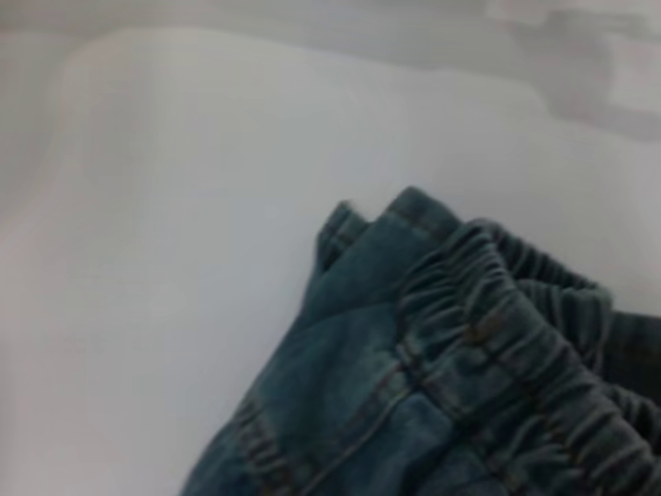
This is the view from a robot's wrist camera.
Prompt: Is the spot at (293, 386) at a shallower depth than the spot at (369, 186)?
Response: Yes

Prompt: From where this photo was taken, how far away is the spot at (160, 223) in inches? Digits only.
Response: 11.5

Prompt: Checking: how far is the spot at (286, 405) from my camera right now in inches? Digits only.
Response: 9.0

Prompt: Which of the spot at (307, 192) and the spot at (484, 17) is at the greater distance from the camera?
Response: spot at (484, 17)

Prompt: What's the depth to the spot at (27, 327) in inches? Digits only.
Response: 10.4

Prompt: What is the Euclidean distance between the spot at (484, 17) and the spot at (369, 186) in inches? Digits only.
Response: 5.5

